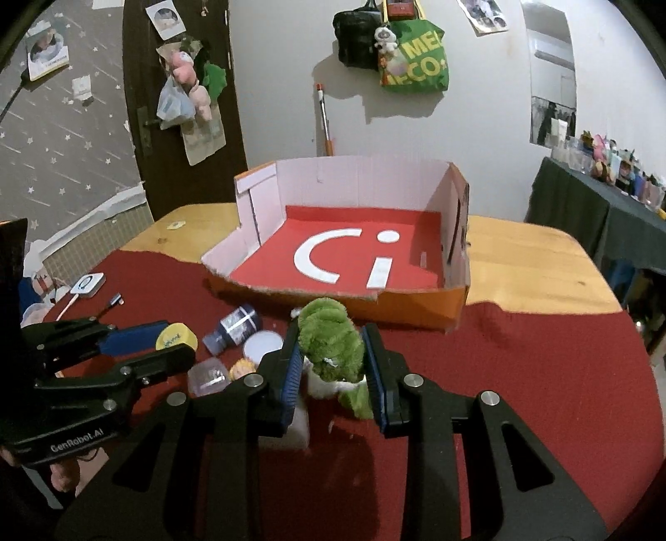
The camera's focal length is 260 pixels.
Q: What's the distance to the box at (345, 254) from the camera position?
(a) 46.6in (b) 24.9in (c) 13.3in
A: c
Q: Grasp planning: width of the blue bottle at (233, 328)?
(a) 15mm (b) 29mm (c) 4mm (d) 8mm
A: b
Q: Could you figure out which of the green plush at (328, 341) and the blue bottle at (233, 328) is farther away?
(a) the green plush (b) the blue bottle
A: b
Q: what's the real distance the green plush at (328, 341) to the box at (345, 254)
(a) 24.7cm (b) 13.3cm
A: a
